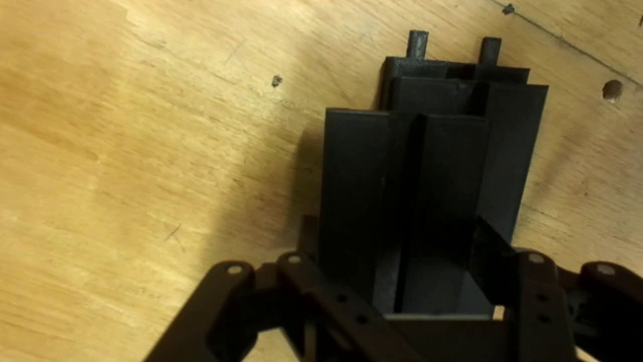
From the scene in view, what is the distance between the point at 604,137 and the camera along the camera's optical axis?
7.53 inches

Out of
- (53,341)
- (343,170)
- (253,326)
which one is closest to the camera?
(253,326)

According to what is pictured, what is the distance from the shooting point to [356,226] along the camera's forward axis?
0.147 meters

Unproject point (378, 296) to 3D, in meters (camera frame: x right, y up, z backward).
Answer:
(0.024, -0.049, -0.159)

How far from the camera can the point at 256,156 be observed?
18.8cm

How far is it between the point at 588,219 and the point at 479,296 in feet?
0.282

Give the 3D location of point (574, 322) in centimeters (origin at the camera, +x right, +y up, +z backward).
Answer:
(7.8, -4.3, -11.5)

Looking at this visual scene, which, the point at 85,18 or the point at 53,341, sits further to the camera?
the point at 53,341

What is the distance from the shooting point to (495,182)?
17.0 cm

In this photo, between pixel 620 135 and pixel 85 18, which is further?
pixel 620 135

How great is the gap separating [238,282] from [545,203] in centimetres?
17.5

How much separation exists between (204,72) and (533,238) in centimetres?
19.7

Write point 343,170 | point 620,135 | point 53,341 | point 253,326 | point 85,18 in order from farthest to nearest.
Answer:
point 53,341, point 620,135, point 85,18, point 343,170, point 253,326

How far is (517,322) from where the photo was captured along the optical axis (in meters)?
0.086

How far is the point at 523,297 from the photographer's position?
94 mm

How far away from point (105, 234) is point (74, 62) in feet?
0.289

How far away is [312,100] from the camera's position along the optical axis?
0.181m

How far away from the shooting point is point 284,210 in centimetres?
19.8

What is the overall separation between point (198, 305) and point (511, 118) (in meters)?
0.147

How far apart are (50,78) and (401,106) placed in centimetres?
16.4

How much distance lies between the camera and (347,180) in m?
0.142

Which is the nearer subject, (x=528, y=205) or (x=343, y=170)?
(x=343, y=170)

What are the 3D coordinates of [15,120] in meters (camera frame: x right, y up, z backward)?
(-0.149, 0.030, -0.179)
